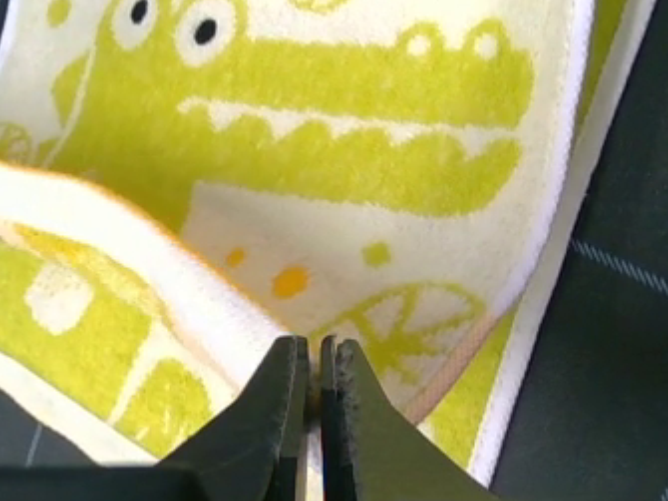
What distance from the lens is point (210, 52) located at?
0.259 m

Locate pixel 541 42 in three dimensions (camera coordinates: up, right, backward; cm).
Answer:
(5.2, 5.2, -19.5)

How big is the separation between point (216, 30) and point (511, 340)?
13.8cm

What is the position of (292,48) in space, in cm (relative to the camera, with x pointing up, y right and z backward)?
(6.2, -1.3, -24.2)

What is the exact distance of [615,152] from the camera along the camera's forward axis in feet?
0.644

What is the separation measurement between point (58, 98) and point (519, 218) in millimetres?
185

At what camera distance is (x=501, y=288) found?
0.604 feet

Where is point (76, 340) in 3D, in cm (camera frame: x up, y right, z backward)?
(-3.5, -10.0, -30.1)

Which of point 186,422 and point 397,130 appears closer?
point 397,130

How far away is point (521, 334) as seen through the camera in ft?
0.680

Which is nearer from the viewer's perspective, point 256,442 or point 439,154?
point 256,442

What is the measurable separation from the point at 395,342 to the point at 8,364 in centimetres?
20.6

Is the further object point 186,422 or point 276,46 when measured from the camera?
point 186,422

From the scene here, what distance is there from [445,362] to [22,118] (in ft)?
0.652

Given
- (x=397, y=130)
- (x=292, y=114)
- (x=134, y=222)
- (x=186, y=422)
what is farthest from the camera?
(x=186, y=422)

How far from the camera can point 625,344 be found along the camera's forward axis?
0.194 m

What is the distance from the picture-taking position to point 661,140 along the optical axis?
0.625 ft

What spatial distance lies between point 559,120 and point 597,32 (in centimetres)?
2.6

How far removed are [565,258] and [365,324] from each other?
5.5cm

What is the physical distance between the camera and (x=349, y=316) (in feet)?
0.655

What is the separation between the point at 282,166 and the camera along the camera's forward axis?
0.240 metres

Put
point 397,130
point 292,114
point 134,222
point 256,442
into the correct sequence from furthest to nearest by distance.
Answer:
1. point 292,114
2. point 397,130
3. point 134,222
4. point 256,442

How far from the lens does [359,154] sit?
22.5 cm
